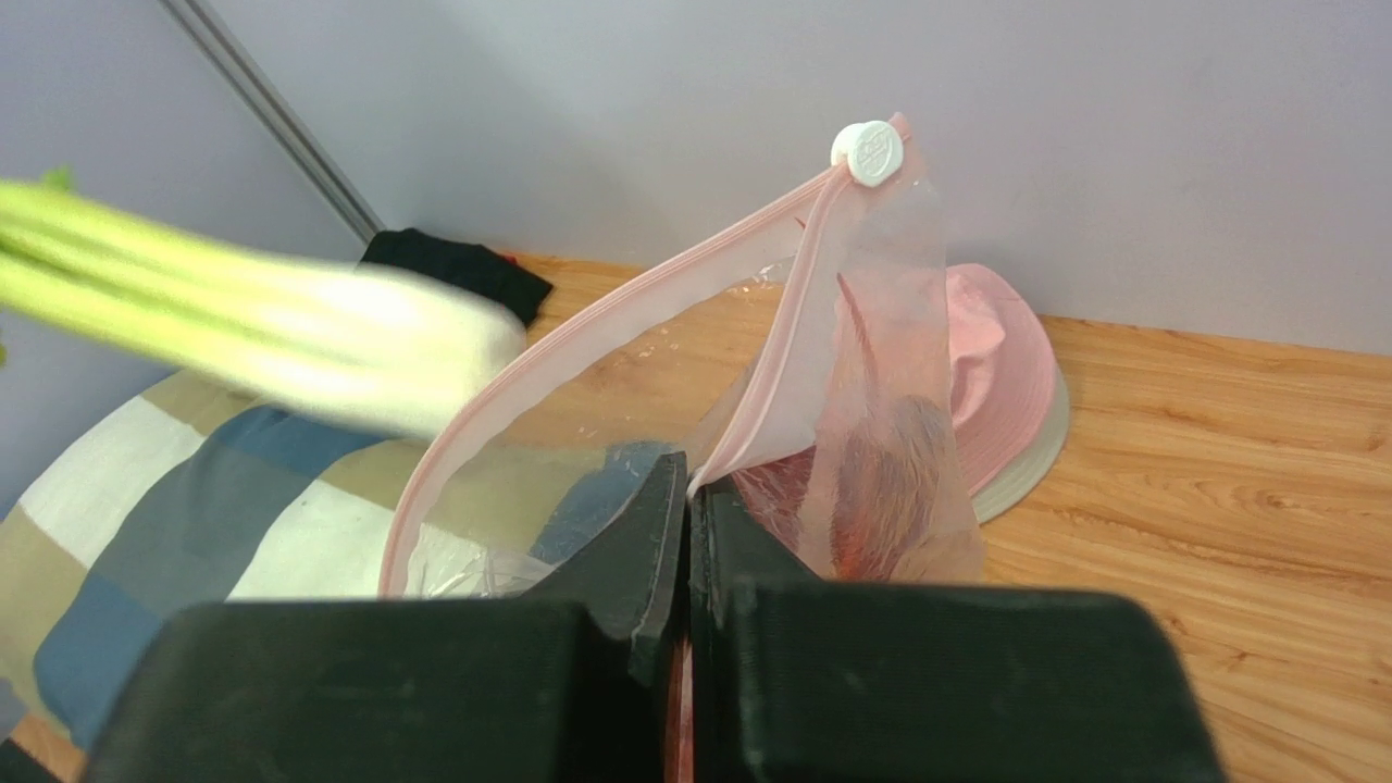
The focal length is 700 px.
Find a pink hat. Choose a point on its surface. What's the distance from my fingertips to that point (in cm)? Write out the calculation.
Where the fingertips would meet: pixel (683, 469), depth: about 14.9 cm
Pink hat: pixel (1007, 378), depth: about 51.4 cm
Ahead = object depth - fingertip depth = 51.4 - 14.9 = 36.5 cm
Right of the fingertips: about 23.6 cm
Down from the fingertips: about -2.4 cm
Distance = sqrt(ahead^2 + right^2 + down^2) = sqrt(36.5^2 + 23.6^2 + (-2.4)^2) = 43.5 cm
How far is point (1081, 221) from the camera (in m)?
0.559
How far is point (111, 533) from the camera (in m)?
0.593
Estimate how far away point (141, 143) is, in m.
0.764
